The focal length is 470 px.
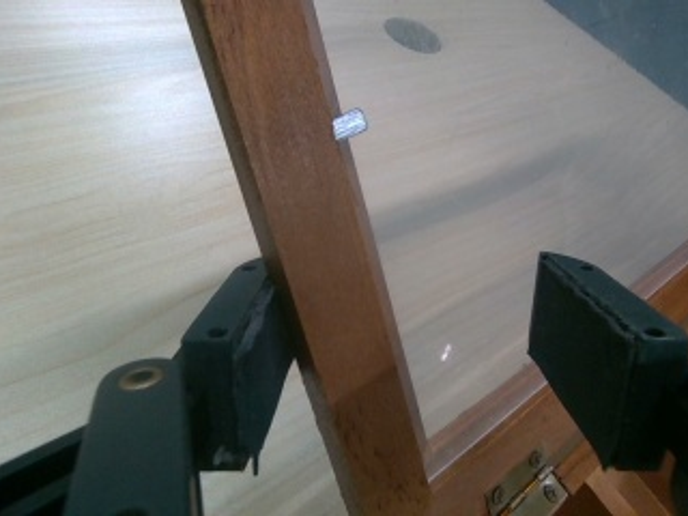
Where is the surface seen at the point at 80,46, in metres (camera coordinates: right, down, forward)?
(-0.141, -0.113, 0.255)

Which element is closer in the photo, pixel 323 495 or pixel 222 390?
pixel 222 390

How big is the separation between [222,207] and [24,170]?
8.1 centimetres

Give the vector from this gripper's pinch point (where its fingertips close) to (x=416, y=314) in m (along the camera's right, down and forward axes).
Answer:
(0.001, 0.005, -0.013)

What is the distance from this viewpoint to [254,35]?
0.239 feet

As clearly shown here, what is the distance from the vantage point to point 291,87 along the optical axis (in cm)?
7.6

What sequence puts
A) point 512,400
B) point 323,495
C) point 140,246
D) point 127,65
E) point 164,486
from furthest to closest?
point 127,65, point 140,246, point 323,495, point 512,400, point 164,486

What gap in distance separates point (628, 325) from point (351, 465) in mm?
52

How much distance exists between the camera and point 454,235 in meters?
0.114

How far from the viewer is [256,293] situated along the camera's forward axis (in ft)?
0.264

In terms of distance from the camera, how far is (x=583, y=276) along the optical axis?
83 millimetres

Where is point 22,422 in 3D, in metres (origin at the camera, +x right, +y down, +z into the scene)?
(-0.098, 0.050, 0.146)

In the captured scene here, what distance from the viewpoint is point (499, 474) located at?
4.01 inches

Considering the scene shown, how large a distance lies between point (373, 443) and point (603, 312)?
0.046m

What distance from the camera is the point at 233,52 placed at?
0.234ft

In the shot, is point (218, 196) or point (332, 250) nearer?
point (332, 250)

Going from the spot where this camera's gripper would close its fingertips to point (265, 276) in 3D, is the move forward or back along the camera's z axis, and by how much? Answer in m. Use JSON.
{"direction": "back", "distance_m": 0.028}

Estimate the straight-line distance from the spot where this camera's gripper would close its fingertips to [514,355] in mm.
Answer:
39

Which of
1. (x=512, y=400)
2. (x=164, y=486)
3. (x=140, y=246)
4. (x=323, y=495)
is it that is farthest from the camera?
(x=140, y=246)

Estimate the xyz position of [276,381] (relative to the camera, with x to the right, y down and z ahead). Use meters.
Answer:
(-0.012, 0.022, 0.084)

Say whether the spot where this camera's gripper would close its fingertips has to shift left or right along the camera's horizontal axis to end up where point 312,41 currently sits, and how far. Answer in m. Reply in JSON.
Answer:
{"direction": "left", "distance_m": 0.020}

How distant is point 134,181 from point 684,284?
237mm

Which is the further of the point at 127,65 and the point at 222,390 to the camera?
the point at 127,65

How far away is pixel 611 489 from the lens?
0.112 metres

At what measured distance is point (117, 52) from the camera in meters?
0.260

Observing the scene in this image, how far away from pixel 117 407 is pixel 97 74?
0.779ft

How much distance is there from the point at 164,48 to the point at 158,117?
6.2 centimetres
